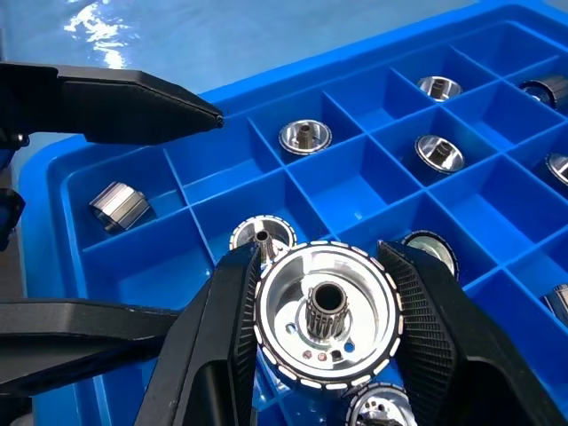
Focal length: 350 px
1. Give the depth of the spot at pixel x=337, y=156 relative to the camera.
about 8.3in
2. How far does the camera sit from the spot at pixel x=271, y=42?
about 14.4in
3. Which is closer to where the photo was taken from, the spot at pixel x=130, y=92 or the spot at pixel x=136, y=201?
the spot at pixel x=130, y=92
4. From the camera, how far is the spot at pixel x=78, y=286?
about 5.9in
5. What is the true 3D distance from the spot at pixel x=78, y=286 to the spot at pixel x=95, y=80?
about 3.4in
6. Find the distance between the spot at pixel x=337, y=156 and the spot at pixel x=200, y=112.
about 4.1in
7. How far is the spot at pixel x=200, y=112 from me, looking through this camera?
about 5.1in
8. What's the distance from my viewpoint to the spot at pixel x=95, y=80?
about 4.6in
